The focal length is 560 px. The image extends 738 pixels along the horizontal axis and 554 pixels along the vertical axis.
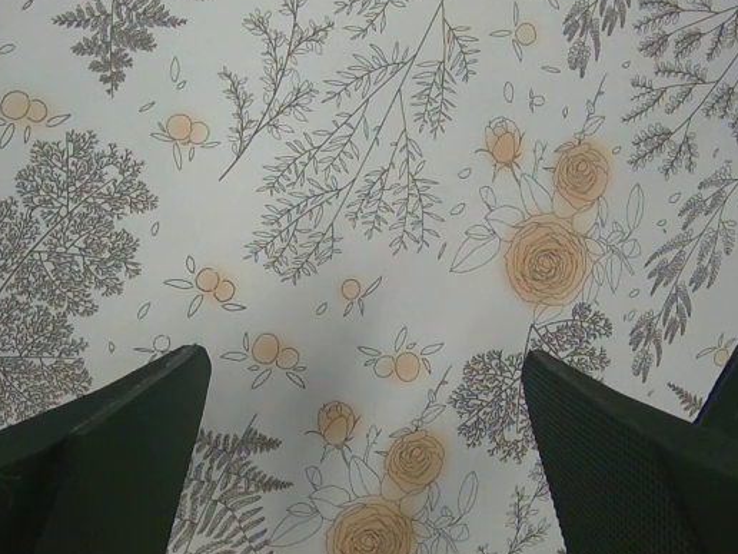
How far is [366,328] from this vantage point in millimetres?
239

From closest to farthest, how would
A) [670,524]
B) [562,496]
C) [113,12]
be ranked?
[670,524] → [562,496] → [113,12]

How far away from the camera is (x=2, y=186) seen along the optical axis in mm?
211

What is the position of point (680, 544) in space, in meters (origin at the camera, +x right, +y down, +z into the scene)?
(0.041, 0.036, 0.073)

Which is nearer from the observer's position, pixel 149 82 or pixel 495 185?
pixel 149 82

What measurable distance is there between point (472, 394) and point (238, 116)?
15.4cm

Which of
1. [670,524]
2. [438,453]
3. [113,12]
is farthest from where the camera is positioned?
[438,453]

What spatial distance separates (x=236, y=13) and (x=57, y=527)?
199mm

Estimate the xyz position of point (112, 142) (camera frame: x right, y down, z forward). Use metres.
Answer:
(-0.099, -0.052, 0.217)

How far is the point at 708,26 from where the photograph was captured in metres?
0.256

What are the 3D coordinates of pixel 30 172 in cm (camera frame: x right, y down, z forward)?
(-12.9, -4.0, 21.2)

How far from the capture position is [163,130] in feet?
0.720

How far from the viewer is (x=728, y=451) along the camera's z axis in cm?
8.0

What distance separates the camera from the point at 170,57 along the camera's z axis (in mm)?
218

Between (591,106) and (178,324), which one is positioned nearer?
(178,324)

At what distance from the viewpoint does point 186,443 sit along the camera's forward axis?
13.3cm

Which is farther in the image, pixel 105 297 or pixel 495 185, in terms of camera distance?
pixel 495 185

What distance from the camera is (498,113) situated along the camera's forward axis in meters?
0.242

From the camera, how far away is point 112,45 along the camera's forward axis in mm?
214

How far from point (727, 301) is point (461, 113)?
6.23 inches

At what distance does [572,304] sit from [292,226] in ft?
0.426

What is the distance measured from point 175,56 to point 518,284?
0.170m

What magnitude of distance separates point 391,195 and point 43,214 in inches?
5.38
